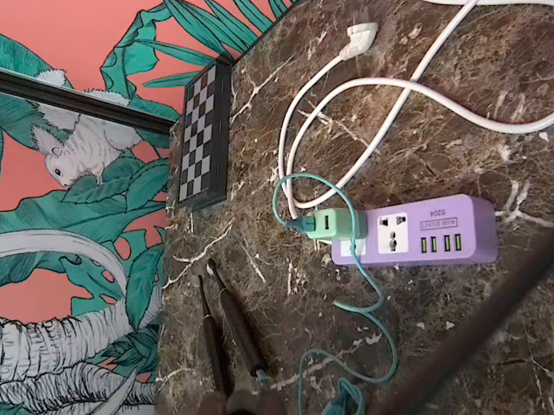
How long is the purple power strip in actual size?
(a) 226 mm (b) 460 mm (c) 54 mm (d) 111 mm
d
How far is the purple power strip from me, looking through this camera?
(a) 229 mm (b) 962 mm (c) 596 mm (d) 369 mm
d
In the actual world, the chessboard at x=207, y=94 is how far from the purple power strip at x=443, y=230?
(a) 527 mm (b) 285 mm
a
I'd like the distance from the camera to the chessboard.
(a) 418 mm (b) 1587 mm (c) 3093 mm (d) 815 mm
d
